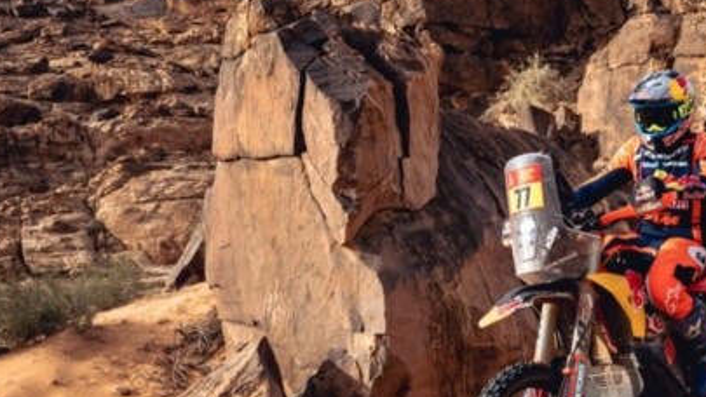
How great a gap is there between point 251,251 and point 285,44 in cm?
209

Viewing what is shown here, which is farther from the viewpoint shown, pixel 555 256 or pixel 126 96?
pixel 126 96

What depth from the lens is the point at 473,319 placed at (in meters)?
7.80

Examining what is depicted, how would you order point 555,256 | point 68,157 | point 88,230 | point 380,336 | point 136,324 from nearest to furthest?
1. point 555,256
2. point 380,336
3. point 136,324
4. point 88,230
5. point 68,157

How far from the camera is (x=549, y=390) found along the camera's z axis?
389 cm

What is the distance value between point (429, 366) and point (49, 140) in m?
21.8

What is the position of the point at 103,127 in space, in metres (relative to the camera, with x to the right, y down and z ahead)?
(-7.54, -2.17, 27.37)

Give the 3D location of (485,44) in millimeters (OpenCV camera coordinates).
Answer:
(4581, -5327, 29849)

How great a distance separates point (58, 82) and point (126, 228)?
10.7m

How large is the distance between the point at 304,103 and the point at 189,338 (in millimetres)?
3507

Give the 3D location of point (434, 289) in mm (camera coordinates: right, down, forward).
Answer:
(723, 799, 7668)

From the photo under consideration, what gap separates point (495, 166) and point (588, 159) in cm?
837

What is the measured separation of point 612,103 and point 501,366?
11.4 m

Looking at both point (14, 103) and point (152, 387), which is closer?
point (152, 387)

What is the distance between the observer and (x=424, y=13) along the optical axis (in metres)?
29.2

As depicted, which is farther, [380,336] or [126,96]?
[126,96]

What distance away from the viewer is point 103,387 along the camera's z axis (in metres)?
9.36

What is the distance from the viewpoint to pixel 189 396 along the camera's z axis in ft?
24.7

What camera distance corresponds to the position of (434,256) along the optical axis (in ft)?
25.8

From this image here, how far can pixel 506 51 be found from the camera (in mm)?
30165

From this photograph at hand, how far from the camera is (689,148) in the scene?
15.0 ft

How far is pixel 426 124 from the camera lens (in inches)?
338

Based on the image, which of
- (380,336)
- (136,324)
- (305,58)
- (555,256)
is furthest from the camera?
(136,324)
